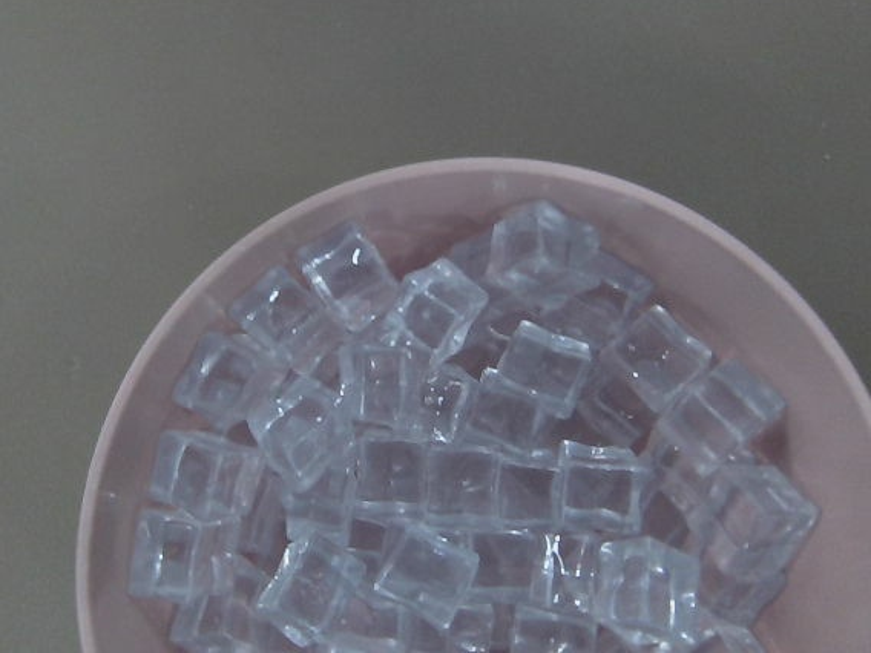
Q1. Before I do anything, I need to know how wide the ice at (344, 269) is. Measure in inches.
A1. 0.8 in.

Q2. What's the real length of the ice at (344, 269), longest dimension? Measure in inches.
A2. 1.2 in.

